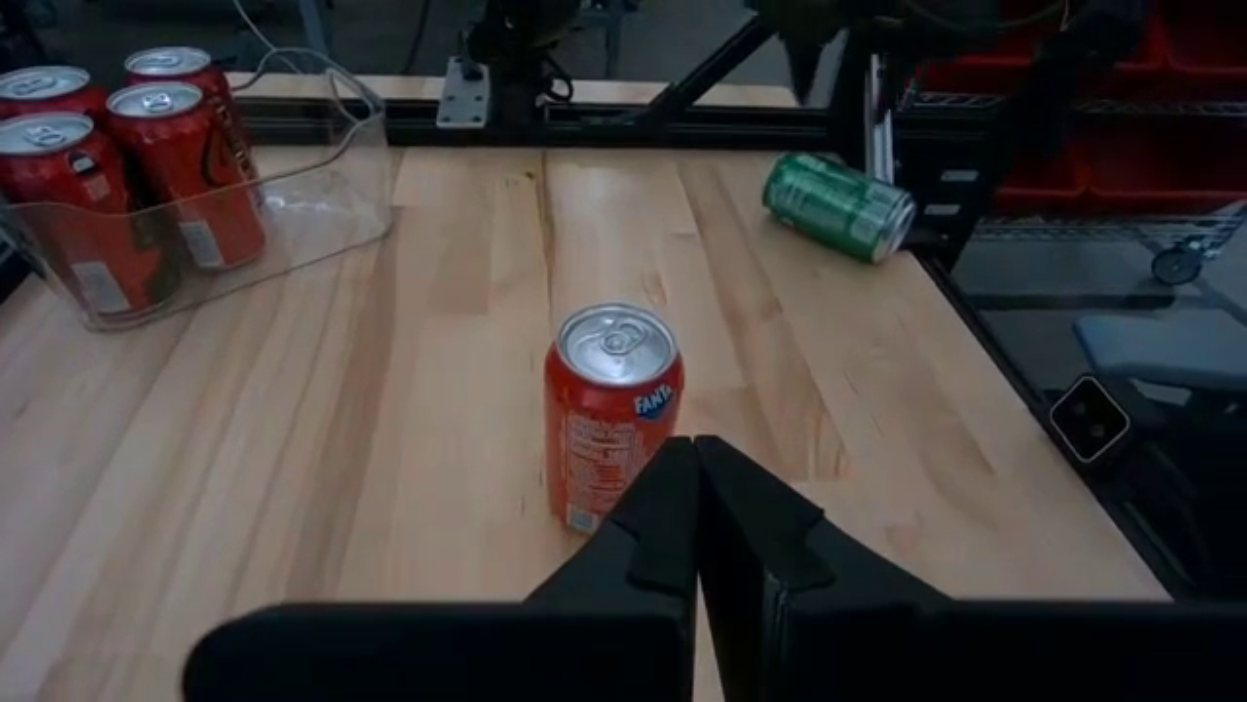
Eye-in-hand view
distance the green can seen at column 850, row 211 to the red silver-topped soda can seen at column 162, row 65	55 centimeters
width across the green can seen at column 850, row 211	7 centimeters
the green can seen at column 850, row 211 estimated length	13 centimeters
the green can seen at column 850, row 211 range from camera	55 centimeters
